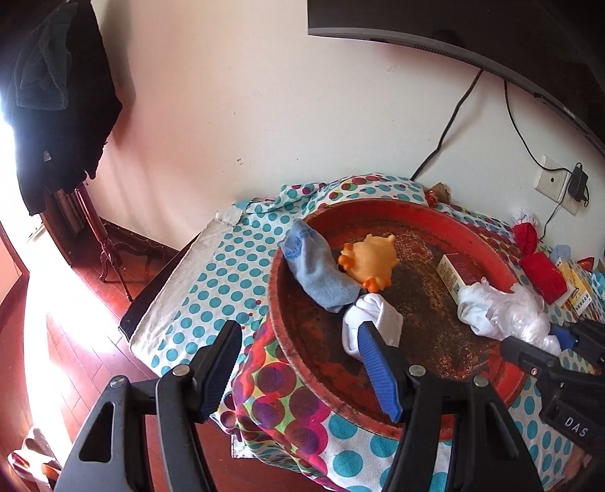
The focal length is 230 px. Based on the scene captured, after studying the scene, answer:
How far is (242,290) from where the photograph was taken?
44.6 centimetres

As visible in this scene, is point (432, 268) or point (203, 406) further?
point (432, 268)

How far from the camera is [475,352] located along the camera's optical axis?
0.185 metres

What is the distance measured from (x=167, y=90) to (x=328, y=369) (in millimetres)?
824

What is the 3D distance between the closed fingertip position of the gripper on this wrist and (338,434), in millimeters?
109

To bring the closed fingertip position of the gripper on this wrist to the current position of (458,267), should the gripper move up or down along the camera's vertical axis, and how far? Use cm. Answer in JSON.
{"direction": "up", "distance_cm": 2.8}

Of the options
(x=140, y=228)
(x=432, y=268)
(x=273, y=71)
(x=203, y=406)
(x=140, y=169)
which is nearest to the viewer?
(x=203, y=406)

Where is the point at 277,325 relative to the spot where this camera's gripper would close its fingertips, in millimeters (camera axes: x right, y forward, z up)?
(-17, 52, -17)

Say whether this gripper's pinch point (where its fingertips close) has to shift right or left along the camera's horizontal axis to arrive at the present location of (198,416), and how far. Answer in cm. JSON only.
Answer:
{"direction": "left", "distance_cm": 3.2}

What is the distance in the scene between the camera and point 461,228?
293mm

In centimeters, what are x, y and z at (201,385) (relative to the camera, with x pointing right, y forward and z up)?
(-3.3, 6.6, -4.2)

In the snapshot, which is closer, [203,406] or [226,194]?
[203,406]

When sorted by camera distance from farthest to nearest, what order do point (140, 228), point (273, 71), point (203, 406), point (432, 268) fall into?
point (140, 228) → point (273, 71) → point (432, 268) → point (203, 406)

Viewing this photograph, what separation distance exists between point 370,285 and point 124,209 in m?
1.463

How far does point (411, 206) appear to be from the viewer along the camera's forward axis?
0.326 meters

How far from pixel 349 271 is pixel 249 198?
524 mm

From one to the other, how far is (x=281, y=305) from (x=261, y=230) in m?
0.406

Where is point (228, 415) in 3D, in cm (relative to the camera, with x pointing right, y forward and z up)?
(-10.0, 27.0, -22.1)

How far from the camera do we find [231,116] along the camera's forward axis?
1.642 ft

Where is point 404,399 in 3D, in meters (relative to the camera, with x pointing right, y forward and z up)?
(0.035, 0.062, -0.046)

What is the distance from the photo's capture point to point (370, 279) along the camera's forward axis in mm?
202

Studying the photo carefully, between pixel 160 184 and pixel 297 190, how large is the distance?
0.637 metres

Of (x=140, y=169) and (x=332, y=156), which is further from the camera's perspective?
(x=140, y=169)

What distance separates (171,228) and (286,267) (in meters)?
0.934

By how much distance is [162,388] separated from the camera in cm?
5.9

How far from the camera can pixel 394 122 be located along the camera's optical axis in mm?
375

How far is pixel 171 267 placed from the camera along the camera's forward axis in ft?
1.611
